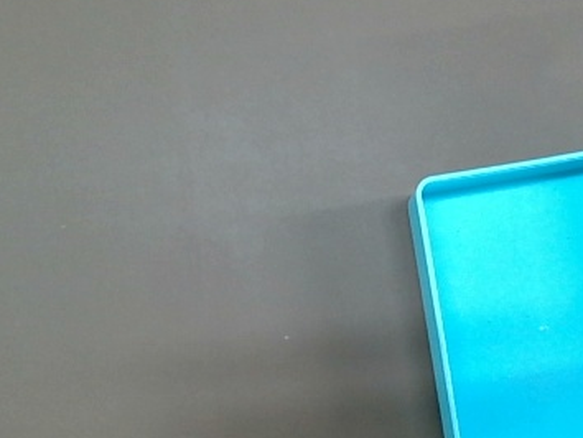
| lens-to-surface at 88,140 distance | 620 mm. |
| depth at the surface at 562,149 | 612 mm. |
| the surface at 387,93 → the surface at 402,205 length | 107 mm. |
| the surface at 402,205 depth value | 613 mm. |
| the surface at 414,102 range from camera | 615 mm. |
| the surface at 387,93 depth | 616 mm. |
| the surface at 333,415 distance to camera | 608 mm. |
